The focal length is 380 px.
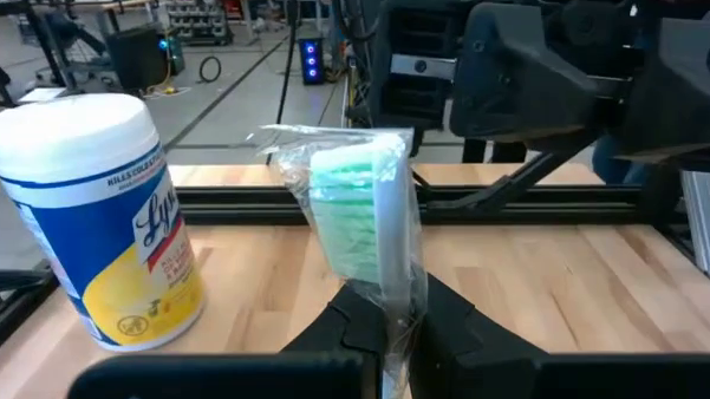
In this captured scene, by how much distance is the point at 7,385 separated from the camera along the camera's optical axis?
364 millimetres

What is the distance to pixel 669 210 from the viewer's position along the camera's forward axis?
1.787ft

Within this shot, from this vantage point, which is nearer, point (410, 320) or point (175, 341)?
point (410, 320)

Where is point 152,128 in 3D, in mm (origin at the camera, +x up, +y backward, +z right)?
(64, -344, -182)

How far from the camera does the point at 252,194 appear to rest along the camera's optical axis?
64.6 cm

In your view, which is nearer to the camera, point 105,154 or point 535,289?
point 105,154

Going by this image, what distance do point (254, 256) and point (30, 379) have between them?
0.882 feet

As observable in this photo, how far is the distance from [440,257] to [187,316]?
334 mm

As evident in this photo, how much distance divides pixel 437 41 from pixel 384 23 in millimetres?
28

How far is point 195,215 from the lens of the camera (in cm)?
61.0

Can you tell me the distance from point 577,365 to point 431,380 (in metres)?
0.042

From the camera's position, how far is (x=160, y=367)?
3.4 centimetres

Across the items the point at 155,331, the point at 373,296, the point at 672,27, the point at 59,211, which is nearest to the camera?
the point at 373,296

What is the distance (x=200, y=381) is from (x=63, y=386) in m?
0.453

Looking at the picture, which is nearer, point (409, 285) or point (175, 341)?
point (409, 285)

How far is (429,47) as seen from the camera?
19.4 centimetres

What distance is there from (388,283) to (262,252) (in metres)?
0.499

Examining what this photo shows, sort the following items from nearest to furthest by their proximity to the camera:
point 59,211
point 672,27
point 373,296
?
point 373,296
point 672,27
point 59,211

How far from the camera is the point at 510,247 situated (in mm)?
560

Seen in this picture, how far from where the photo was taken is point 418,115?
208 millimetres

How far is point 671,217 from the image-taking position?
1.805ft

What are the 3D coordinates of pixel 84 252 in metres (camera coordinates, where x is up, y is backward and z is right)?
(-0.044, -0.319, -0.229)

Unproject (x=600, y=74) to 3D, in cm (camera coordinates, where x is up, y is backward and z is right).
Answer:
(6.3, -19.3, 12.4)
